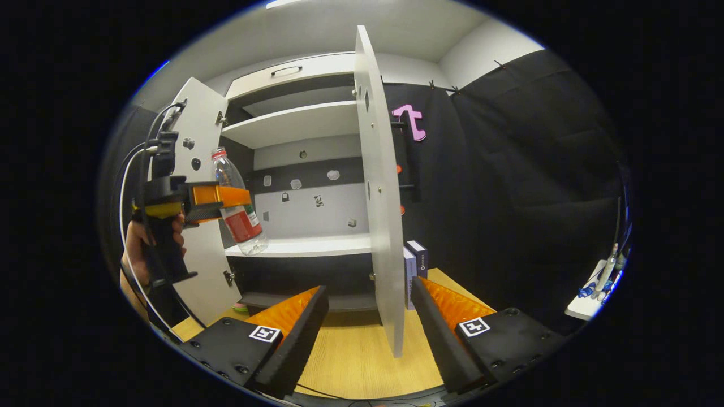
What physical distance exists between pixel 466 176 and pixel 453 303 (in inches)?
40.53

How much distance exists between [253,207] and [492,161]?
1.230 metres

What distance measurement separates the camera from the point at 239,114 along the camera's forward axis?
0.499 metres

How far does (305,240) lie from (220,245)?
0.304 metres

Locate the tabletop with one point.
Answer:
(362,362)

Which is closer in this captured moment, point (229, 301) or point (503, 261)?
point (229, 301)

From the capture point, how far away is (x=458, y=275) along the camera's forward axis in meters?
0.949

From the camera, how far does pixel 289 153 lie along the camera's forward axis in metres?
0.708

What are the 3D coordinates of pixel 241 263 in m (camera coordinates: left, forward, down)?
(0.450, 0.536, 0.233)

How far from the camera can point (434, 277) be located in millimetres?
875

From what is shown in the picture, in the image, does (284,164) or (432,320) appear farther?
(284,164)

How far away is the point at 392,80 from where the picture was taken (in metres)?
0.990

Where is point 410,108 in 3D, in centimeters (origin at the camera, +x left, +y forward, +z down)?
(-29.4, 90.8, -68.2)

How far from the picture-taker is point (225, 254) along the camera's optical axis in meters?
0.451

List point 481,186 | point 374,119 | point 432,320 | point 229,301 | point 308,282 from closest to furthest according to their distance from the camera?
point 432,320
point 374,119
point 229,301
point 308,282
point 481,186

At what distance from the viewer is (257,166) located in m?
0.699

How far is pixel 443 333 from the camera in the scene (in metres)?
0.063

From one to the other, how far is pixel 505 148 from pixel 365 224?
0.852 metres
